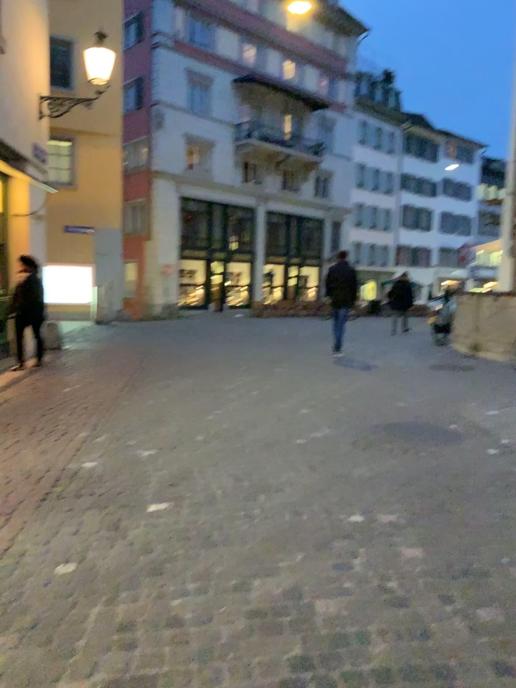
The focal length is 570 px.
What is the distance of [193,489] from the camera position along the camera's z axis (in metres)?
3.57

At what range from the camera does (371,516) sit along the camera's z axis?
319 cm

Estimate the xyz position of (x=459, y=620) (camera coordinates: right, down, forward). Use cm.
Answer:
(78, 110, 220)

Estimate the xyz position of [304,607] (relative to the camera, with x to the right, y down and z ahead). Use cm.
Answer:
(19, 108, 227)

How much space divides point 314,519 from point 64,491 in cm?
158

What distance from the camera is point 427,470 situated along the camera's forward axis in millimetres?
4047

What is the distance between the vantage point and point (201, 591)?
240 centimetres

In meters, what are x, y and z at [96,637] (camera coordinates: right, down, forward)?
(-0.59, 1.11, 2.11)

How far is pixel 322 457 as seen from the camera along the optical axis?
423 cm

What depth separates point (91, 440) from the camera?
459 centimetres

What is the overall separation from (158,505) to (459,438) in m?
2.85

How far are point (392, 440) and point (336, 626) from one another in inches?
108

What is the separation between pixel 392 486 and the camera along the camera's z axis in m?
3.68

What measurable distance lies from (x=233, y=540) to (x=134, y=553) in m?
0.49

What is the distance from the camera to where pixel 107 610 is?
7.49ft

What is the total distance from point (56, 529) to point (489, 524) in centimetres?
236

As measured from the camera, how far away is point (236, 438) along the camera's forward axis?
4.69m
